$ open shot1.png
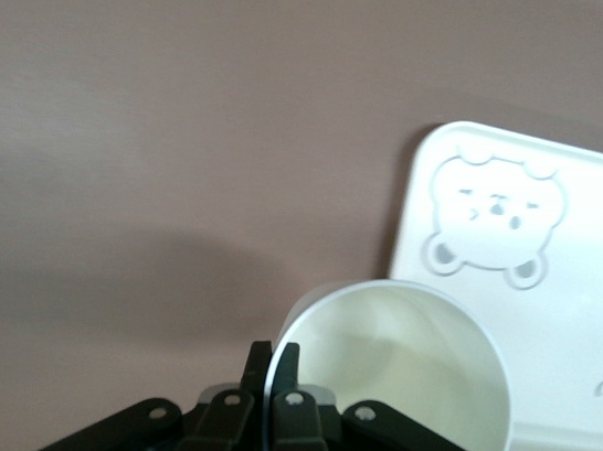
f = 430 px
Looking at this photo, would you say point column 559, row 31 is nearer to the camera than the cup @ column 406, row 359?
no

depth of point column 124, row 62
approx. 10.3 inches

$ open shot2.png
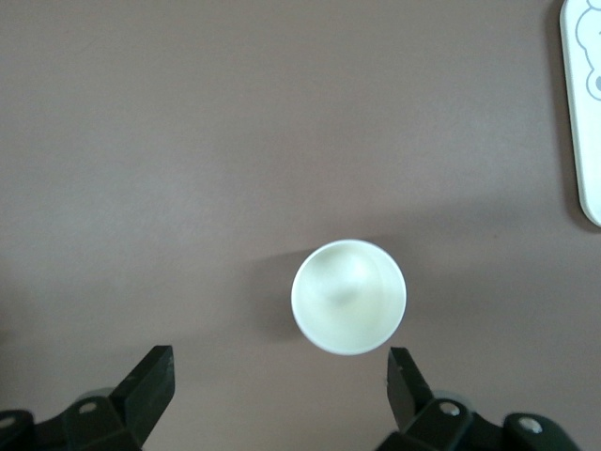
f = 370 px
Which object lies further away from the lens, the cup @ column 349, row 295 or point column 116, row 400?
the cup @ column 349, row 295

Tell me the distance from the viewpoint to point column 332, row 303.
approx. 12.8 inches

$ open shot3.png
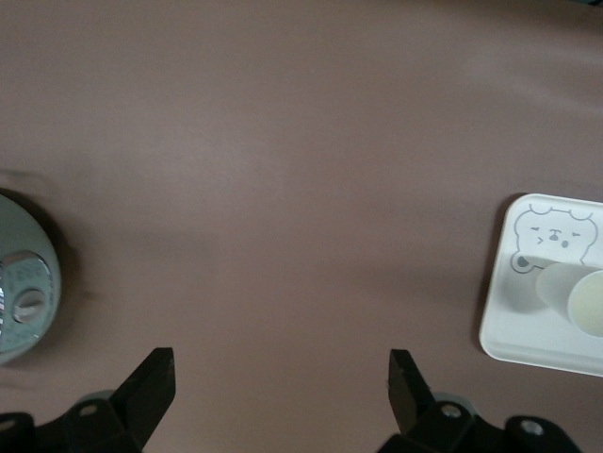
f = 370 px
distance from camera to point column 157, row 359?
approx. 5.5 inches

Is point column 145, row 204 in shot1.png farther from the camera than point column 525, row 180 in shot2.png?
no

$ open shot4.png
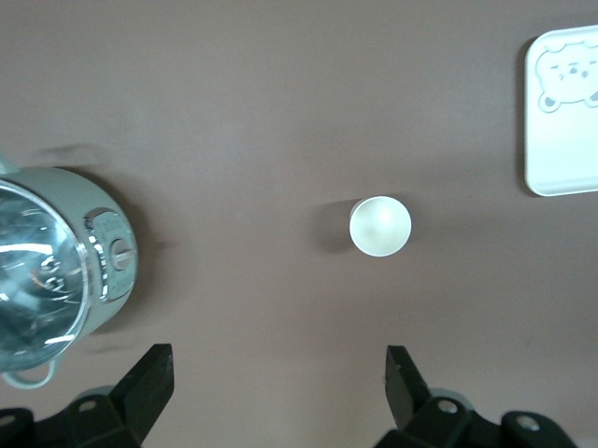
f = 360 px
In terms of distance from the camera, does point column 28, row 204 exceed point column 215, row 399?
no

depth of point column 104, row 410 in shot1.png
approx. 10.8 inches

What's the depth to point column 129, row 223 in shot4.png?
approx. 21.4 inches

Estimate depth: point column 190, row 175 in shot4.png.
approx. 20.8 inches

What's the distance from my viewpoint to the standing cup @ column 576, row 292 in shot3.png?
approx. 15.3 inches

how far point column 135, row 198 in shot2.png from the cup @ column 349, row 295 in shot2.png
approx. 8.2 inches

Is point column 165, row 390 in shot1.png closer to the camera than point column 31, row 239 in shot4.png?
yes

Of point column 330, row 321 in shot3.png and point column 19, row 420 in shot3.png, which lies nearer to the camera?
point column 19, row 420 in shot3.png

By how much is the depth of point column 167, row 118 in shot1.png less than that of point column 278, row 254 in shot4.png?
11.2 inches

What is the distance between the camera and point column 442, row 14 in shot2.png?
approx. 12.6 inches

